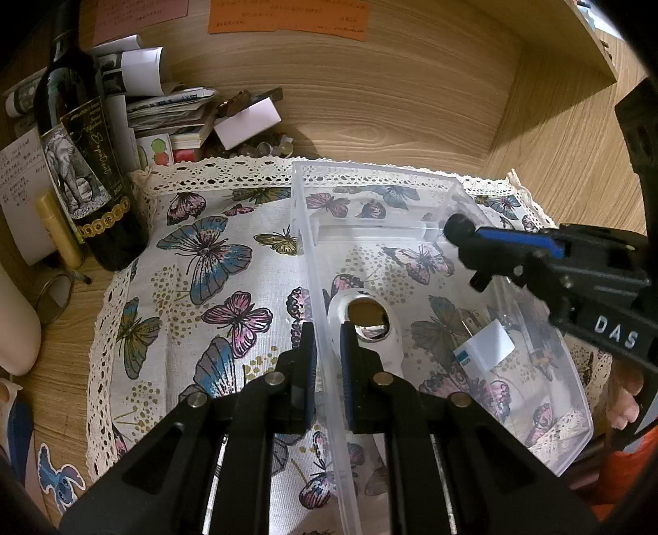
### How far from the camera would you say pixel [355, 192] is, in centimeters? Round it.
22

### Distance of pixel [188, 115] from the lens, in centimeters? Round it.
18

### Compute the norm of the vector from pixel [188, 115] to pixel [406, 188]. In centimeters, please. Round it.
22

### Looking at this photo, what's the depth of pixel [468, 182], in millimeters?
368

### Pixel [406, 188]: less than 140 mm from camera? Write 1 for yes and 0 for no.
0

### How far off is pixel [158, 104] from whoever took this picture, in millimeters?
166

